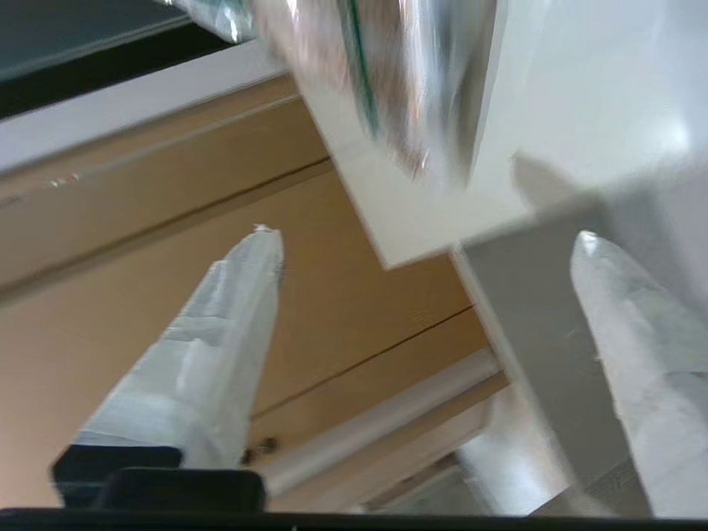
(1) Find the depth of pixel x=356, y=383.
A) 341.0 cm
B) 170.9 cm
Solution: B
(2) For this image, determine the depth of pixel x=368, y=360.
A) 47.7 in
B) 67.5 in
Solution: B
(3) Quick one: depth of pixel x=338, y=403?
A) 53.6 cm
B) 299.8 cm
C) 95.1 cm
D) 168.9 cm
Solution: D
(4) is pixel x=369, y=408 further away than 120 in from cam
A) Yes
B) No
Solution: B
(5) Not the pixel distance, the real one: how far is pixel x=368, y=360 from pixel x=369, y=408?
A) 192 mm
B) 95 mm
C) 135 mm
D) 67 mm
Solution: A
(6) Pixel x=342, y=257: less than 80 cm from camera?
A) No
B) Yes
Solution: A
